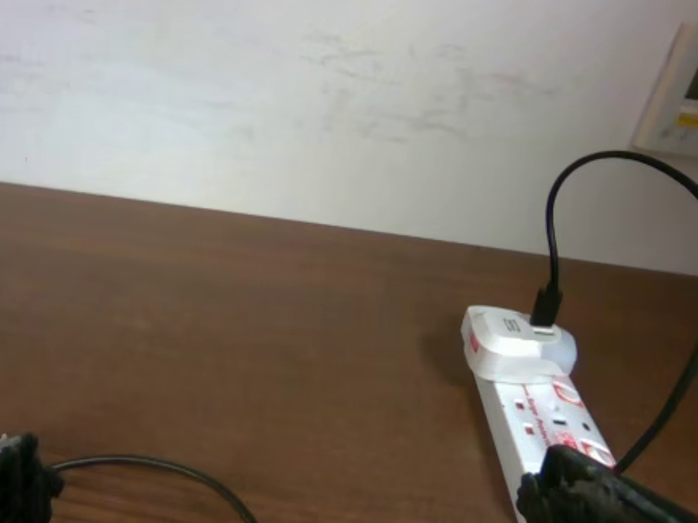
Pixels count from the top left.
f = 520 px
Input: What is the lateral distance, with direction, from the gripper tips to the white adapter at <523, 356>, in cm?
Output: Right 15.2 cm
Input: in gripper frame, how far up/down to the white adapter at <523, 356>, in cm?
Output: Down 12.1 cm
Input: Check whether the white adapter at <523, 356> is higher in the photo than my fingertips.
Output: Yes
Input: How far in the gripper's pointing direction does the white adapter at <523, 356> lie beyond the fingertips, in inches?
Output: 8.7 in
